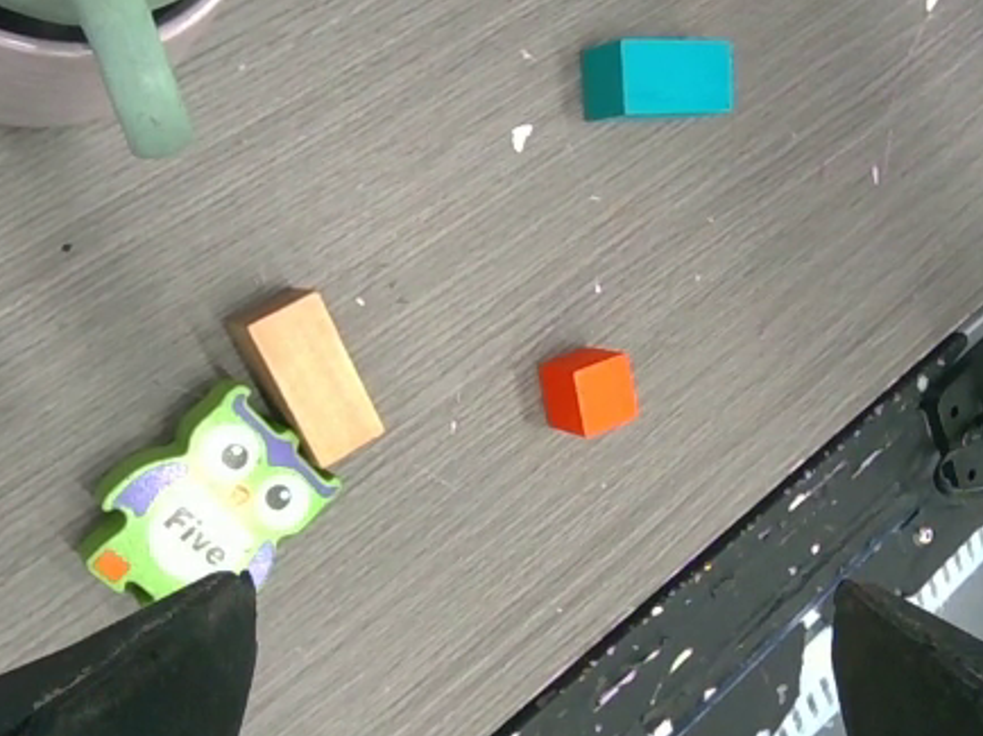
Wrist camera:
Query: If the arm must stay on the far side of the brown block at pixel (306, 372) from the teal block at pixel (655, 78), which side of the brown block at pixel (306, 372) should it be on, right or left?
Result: Left
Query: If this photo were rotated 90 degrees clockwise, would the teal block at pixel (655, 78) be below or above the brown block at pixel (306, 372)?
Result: Below
